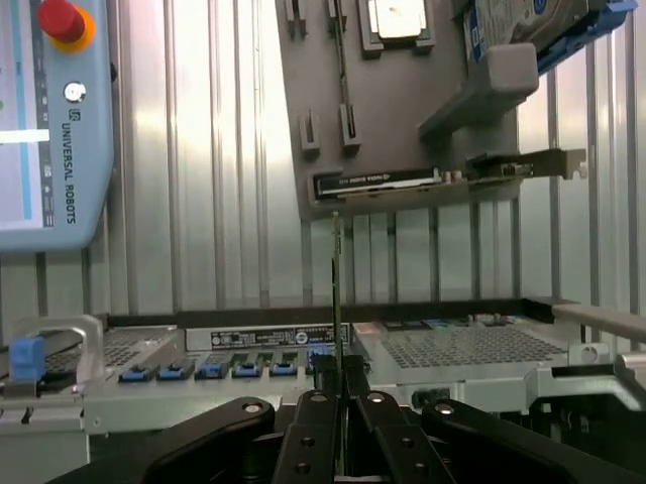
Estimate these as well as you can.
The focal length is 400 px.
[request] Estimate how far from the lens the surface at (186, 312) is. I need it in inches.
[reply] 13.7 inches or so.
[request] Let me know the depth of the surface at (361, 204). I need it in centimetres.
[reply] About 36.0 centimetres from the camera.
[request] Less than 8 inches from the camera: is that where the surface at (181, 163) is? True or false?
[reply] False
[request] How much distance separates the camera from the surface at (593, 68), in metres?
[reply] It's roughly 0.381 metres from the lens.
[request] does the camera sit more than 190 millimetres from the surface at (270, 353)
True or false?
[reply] True
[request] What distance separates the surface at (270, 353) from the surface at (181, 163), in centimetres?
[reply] Somewhere around 18.6 centimetres.
